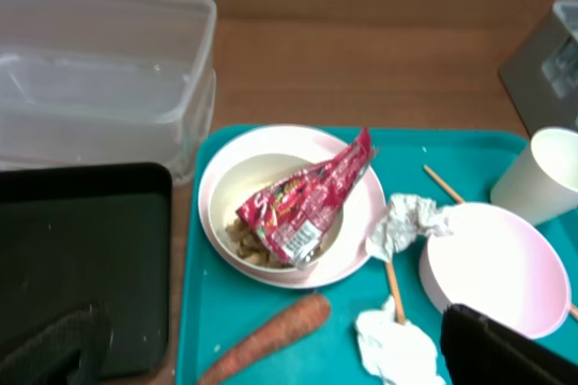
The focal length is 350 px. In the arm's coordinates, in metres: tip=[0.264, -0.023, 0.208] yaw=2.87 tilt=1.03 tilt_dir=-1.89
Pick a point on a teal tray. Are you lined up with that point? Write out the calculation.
Teal tray: at (231, 303)
Going straight down, the gripper lands at: (252, 381)
Gap right in the image ≈ -0.020 m
Gap up in the image ≈ 0.062 m
Image right, in the arm's axes = (cos(yaw), sin(yaw)) = (cos(2.87), sin(2.87)) = (-0.963, 0.268)
Image up, in the arm's axes = (-sin(yaw), cos(yaw)) = (-0.268, -0.963)
Move = gap right × image right + gap up × image up = -0.020 × (-0.963, 0.268) + 0.062 × (-0.268, -0.963) = (0.003, -0.065) m
New position = tip + move = (0.264, -0.023) + (0.003, -0.065) = (0.267, -0.088) m
Distance to move = √(0.003² + (-0.065)²) = 0.065 m
Lined up (within 0.02 m)? 0.065 ≥ 0.02, so no
